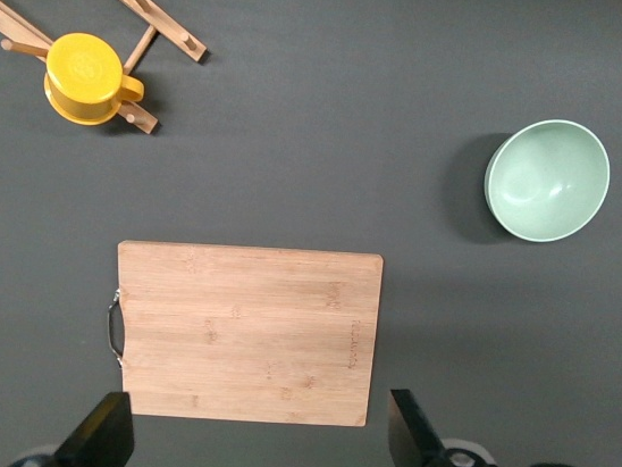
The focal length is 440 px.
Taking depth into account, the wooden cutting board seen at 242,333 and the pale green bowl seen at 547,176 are 16.7 inches apart.
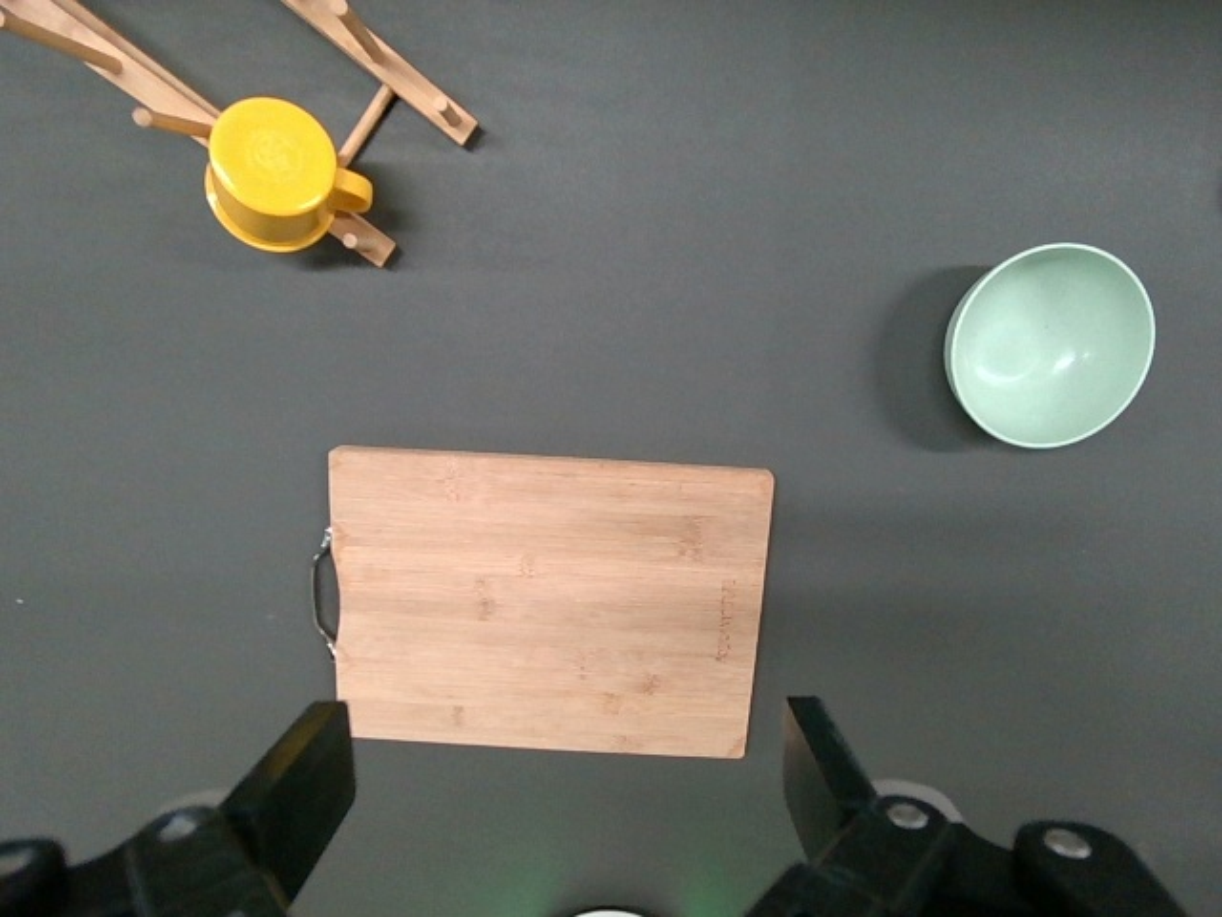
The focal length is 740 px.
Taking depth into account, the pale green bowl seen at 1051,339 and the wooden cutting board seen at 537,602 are 16.7 inches apart.
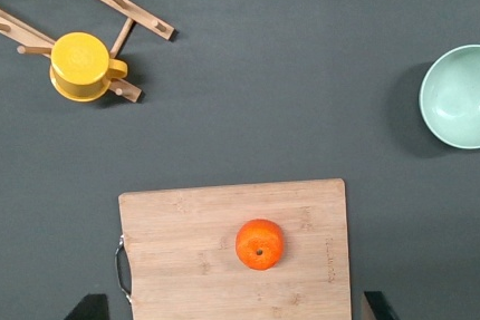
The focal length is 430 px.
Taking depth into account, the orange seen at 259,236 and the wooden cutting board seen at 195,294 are 6.1 inches apart.
